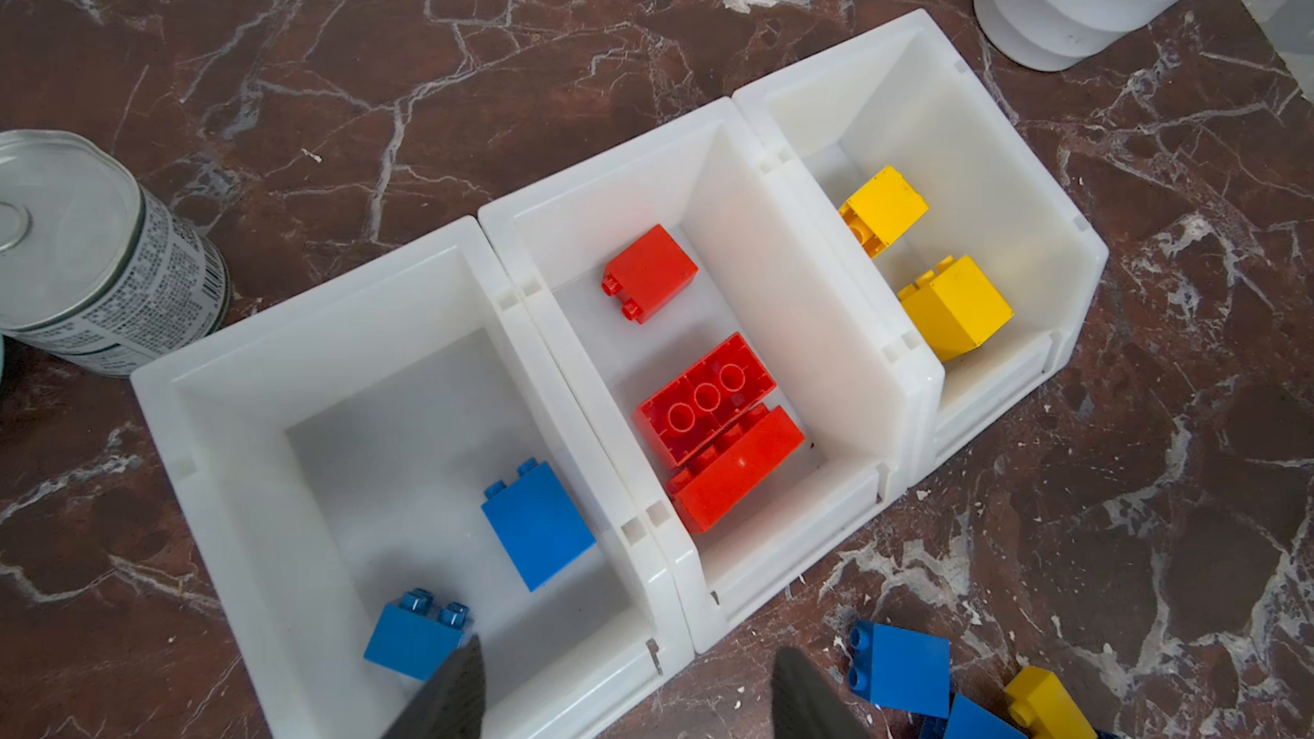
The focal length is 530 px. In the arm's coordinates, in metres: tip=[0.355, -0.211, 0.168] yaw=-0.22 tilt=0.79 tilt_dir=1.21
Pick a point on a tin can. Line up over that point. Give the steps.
Tin can: pixel (54, 248)
Going straight down, the gripper lands at: (573, 610)
Gap right in the image: about -0.198 m
Gap up in the image: about 0.123 m
Image right, in the arm's axes = (cos(yaw), sin(yaw)) = (cos(-0.22), sin(-0.22)) = (0.976, -0.218)
Image up, in the arm's axes = (-sin(yaw), cos(yaw)) = (0.218, 0.976)
Move = gap right * image right + gap up * image up = -0.198 * (0.976, -0.218) + 0.123 * (0.218, 0.976) = (-0.166, 0.163) m
New position = tip + move = (0.355, -0.211) + (-0.166, 0.163) = (0.189, -0.048) m
Distance to move = sqrt((-0.166)^2 + 0.163^2) = 0.233 m
Already lined up (within 0.02 m)? 0.233 >= 0.02, so no
